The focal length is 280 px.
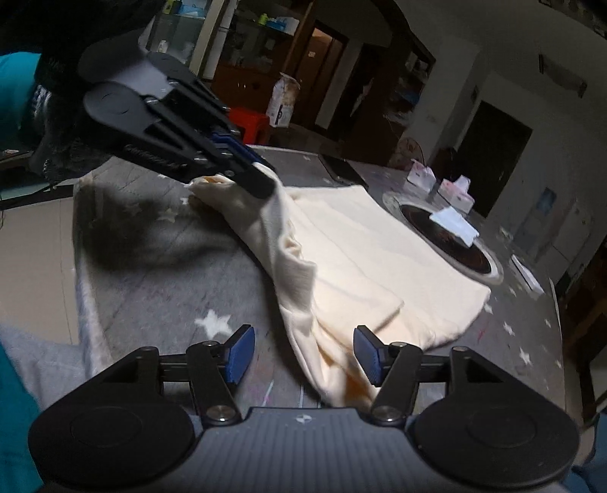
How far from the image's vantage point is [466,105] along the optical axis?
3527mm

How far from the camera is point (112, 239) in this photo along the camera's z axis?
0.199 m

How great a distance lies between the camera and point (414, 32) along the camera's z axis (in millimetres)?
2656

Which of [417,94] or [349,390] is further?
[417,94]

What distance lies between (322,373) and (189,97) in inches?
7.92

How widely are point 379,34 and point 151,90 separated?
536.0 centimetres

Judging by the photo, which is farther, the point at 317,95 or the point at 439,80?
the point at 317,95

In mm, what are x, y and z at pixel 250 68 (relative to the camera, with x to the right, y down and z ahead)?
(-426, -1574, 1870)

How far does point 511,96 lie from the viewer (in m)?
3.161

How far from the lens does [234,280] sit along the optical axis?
216 mm

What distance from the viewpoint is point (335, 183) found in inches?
20.03

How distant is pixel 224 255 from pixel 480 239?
0.692 meters

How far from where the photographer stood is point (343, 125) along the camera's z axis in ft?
14.938

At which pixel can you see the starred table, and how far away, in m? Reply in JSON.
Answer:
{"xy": [182, 289], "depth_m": 0.190}

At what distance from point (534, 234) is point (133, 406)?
16.943 ft

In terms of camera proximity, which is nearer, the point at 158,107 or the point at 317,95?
the point at 158,107

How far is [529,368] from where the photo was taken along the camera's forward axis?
0.260 metres

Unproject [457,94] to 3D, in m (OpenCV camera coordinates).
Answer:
(2.322, -2.526, 3.226)
